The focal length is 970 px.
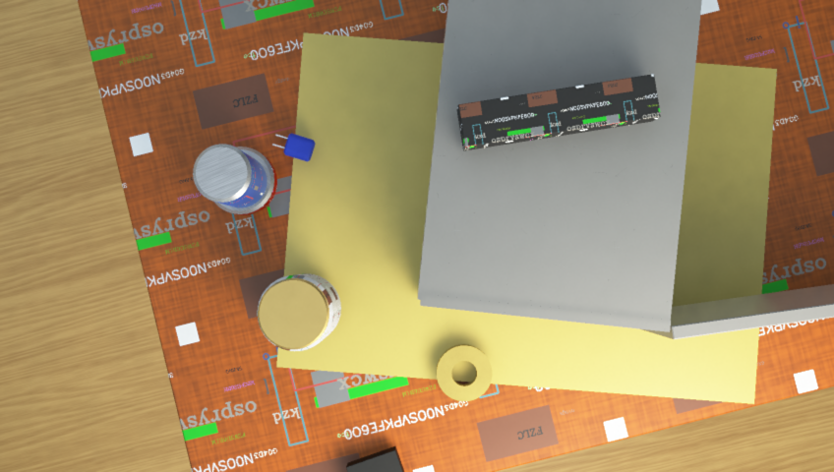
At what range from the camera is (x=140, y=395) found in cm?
217.6

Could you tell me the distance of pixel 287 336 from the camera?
3.590 ft

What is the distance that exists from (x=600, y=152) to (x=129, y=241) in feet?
4.778

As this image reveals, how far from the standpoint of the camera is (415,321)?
1235 mm

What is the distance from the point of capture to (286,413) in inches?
48.57

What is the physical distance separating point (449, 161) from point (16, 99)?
1539mm

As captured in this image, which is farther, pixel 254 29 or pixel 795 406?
pixel 795 406

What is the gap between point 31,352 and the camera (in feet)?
7.148

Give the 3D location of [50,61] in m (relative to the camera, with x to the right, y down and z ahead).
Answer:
(-0.832, -0.397, 2.196)

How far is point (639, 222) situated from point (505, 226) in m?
0.139

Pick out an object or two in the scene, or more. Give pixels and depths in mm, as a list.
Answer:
- can [229,176]: 1084 mm

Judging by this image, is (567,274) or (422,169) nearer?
(567,274)

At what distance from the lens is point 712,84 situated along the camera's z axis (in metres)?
1.243

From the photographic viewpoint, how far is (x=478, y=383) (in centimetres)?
121.4

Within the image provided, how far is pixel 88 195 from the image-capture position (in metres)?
2.188

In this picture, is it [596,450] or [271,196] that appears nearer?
[271,196]

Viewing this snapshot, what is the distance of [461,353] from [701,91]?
1.495ft

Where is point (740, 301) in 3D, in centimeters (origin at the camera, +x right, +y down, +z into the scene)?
(39.2, 7.9, 117.3)
